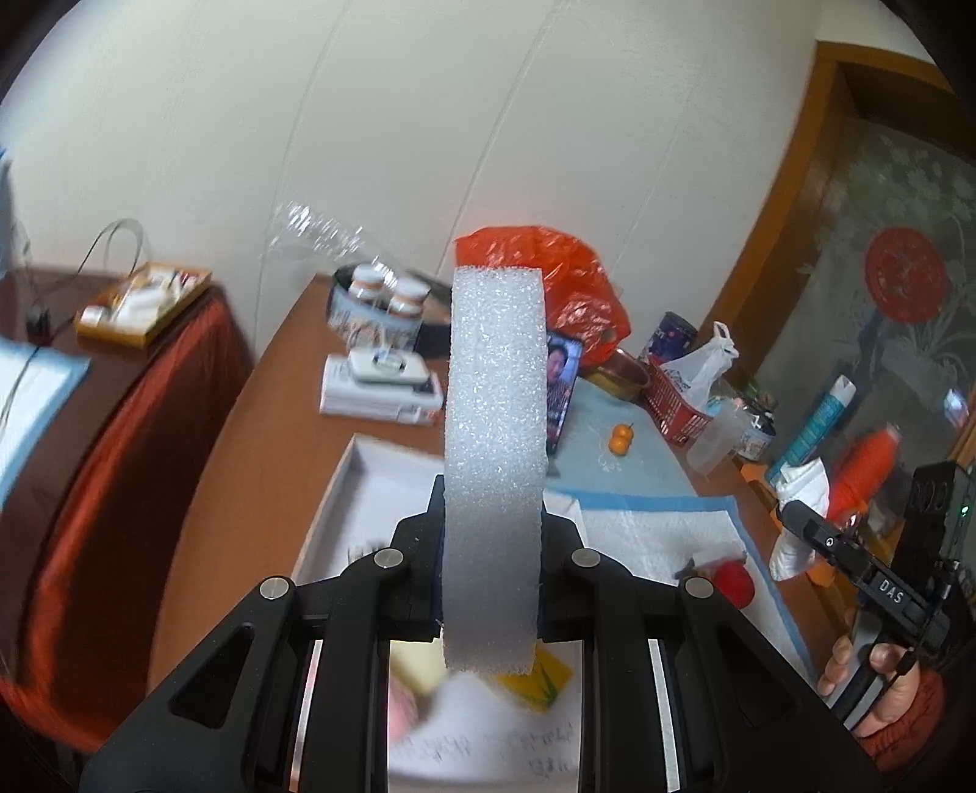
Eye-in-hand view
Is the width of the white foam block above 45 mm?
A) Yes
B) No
B)
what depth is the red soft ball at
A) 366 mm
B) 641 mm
A)
